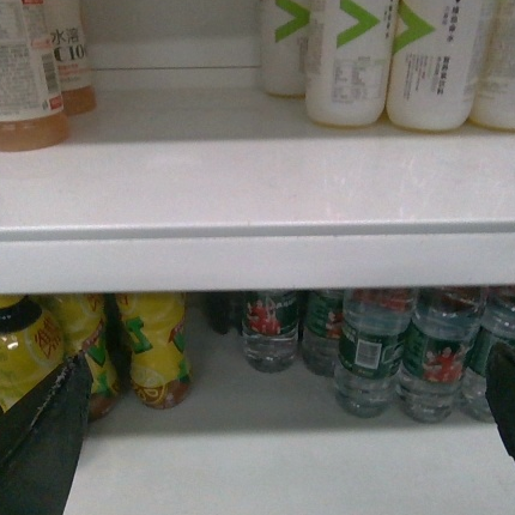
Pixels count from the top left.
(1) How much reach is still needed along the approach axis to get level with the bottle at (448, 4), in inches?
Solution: 12 inches more.
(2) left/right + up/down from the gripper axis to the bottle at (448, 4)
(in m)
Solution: Move the gripper 0.13 meters to the right and 0.06 meters up.
